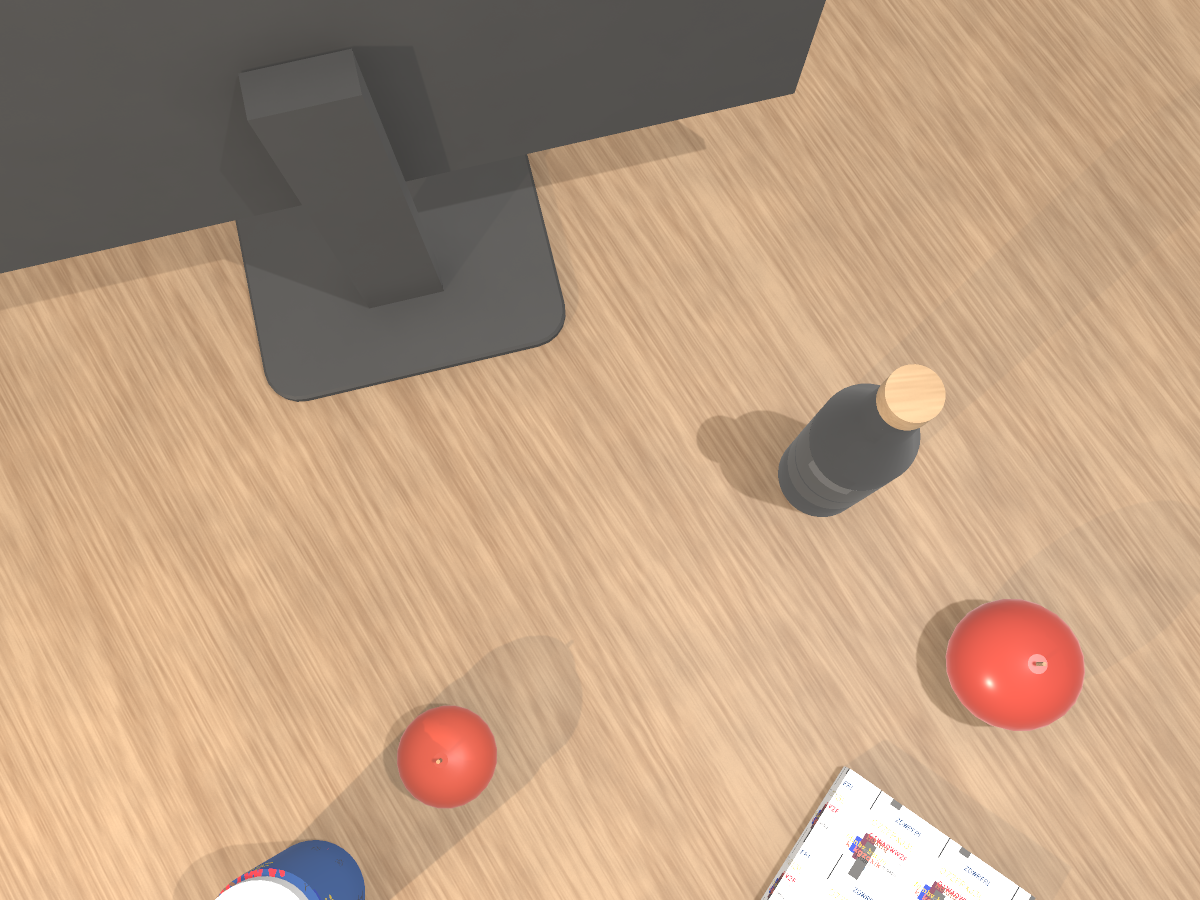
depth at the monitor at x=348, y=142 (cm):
54
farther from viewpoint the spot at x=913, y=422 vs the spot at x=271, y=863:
spot at x=271, y=863
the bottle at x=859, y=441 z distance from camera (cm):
58
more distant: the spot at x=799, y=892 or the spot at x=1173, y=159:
spot at x=1173, y=159
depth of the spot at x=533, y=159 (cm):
80
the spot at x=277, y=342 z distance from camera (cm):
76
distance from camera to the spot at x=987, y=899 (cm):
68
